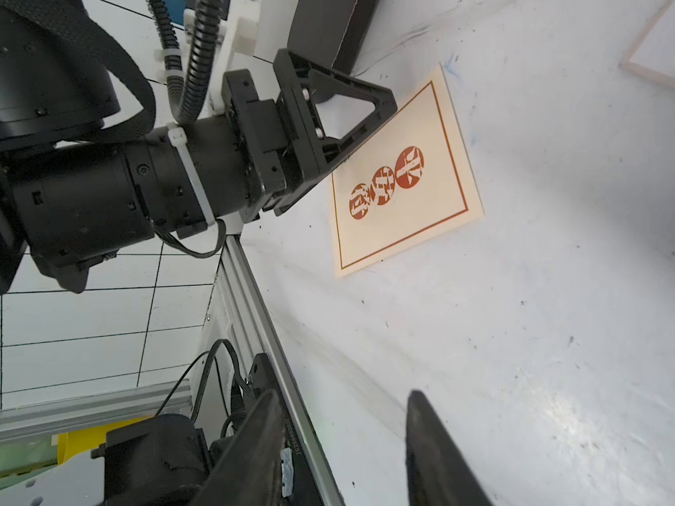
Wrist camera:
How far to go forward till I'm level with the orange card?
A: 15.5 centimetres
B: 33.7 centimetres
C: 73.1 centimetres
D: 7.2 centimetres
A: 15.5 centimetres
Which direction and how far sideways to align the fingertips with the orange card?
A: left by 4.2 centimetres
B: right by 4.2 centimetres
B: right by 4.2 centimetres
